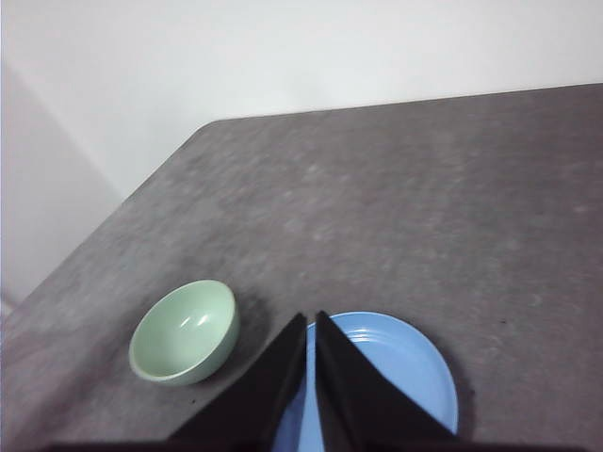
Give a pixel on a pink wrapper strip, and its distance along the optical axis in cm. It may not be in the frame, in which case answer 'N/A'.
N/A
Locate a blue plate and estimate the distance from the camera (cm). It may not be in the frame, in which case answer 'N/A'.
x=407, y=372, 42 cm
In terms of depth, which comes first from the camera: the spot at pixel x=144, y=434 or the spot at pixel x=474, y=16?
spot at pixel x=144, y=434
